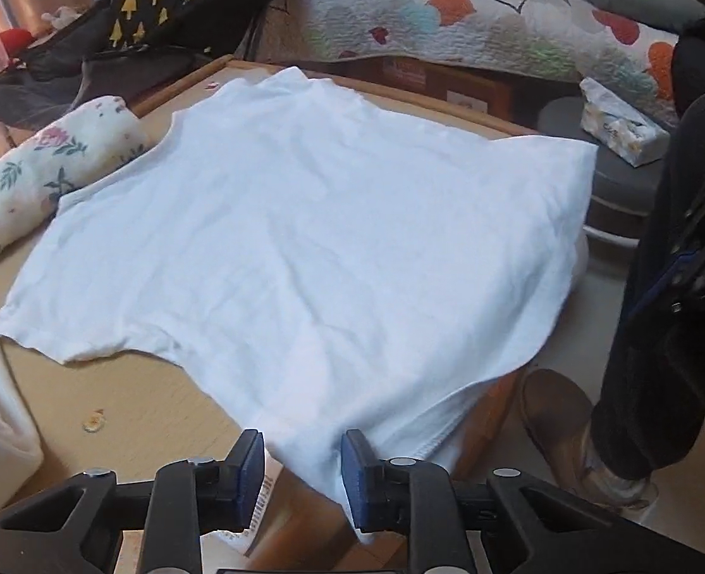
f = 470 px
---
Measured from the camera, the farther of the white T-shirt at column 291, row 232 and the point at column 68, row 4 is the point at column 68, row 4.
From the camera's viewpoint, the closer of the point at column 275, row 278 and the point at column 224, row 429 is the point at column 224, row 429.
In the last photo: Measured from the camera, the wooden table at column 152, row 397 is 20.6 cm away.
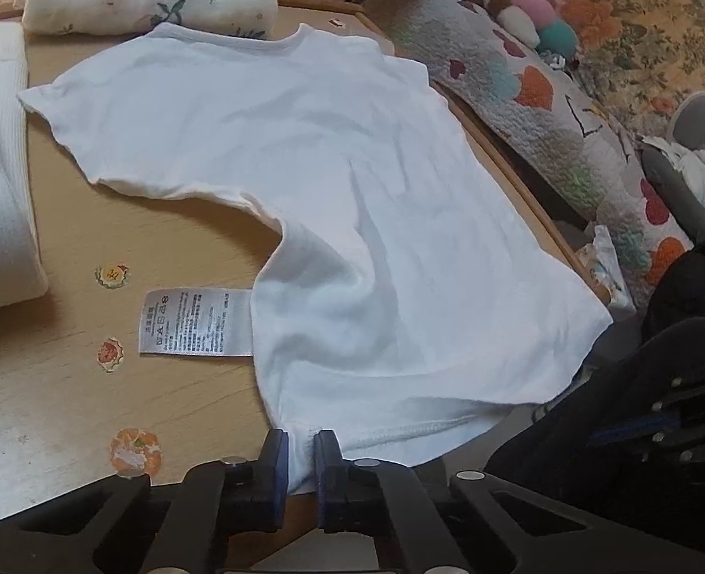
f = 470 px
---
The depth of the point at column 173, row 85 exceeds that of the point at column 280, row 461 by 14.0 cm.
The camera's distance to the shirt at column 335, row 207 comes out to 24.4 cm.
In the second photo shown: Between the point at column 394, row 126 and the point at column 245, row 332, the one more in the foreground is the point at column 245, row 332.
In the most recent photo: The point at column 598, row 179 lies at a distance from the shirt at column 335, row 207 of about 81.7 cm.
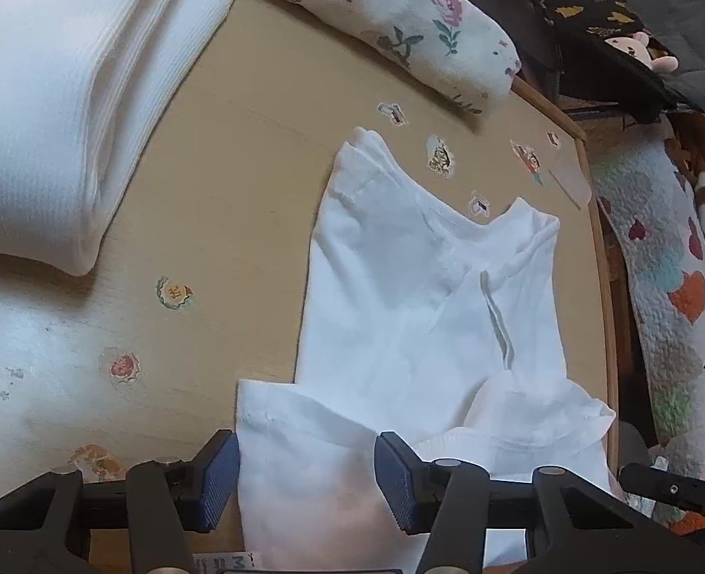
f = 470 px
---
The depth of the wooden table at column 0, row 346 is 13.1 cm.
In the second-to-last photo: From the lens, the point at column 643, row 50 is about 108.4 cm away.
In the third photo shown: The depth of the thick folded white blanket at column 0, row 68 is 9.5 cm.
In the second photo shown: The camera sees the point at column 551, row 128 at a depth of 88.6 cm.
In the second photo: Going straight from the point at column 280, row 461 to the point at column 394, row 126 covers 27.8 cm.
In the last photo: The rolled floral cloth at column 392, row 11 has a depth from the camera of 24.7 cm.
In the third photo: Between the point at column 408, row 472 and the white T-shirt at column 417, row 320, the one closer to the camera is the point at column 408, row 472.
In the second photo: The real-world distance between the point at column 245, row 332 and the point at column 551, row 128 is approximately 90.9 cm.
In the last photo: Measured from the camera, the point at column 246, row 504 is 15.6 cm away.
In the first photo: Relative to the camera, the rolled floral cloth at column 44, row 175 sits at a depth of 29.5 cm.
